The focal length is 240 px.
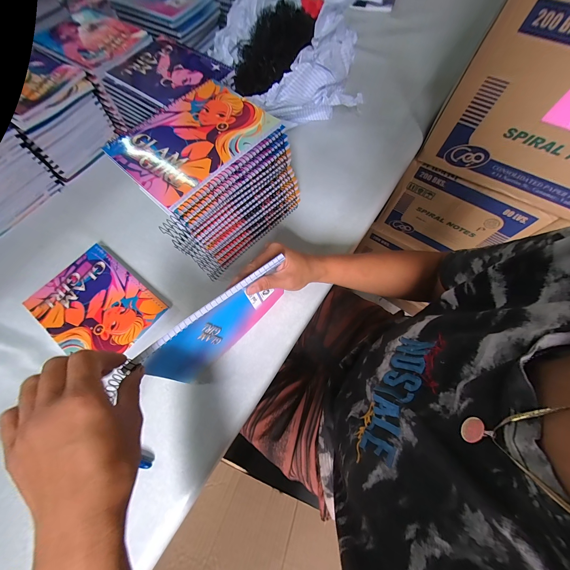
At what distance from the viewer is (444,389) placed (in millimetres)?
213

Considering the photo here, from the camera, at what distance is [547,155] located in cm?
42.4

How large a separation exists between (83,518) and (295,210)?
17.73 inches

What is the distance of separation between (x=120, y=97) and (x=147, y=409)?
0.562 m

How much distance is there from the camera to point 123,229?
0.460 metres

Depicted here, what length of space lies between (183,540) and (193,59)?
0.858 metres

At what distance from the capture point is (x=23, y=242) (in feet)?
1.492

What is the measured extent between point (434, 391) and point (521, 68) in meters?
0.498

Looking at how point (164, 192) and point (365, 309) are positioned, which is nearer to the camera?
point (164, 192)

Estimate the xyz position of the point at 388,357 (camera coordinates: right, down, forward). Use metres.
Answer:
(0.126, 0.088, 0.295)

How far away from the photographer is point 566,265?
18.4 cm

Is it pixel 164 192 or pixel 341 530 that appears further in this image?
pixel 164 192

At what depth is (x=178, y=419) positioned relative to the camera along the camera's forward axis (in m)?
0.344

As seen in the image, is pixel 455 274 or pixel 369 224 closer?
pixel 455 274

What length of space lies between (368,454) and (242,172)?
1.176ft

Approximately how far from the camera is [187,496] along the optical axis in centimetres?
30.9

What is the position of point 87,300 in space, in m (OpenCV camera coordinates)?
(-0.326, 0.025, 0.399)

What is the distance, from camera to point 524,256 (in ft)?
0.670

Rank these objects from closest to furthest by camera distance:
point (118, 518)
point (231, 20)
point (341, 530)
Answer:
point (118, 518), point (341, 530), point (231, 20)

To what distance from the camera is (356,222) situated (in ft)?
1.485

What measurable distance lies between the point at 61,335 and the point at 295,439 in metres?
0.426

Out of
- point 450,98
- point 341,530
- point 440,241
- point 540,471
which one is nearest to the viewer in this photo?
point 540,471

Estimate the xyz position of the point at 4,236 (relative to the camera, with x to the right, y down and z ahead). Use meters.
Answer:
(-0.528, -0.092, 0.456)
